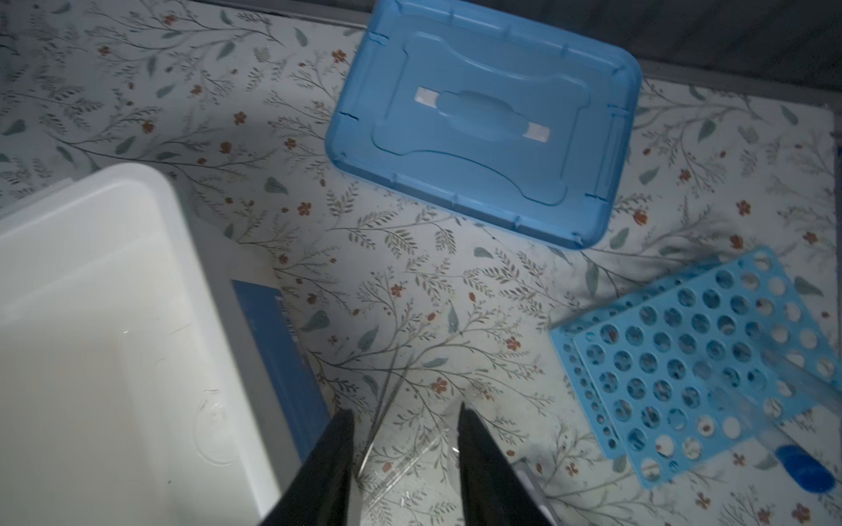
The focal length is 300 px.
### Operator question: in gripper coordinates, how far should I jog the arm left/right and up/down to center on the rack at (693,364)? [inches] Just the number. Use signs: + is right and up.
(+10.1, -4.3)

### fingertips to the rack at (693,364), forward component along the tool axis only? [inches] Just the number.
5.0

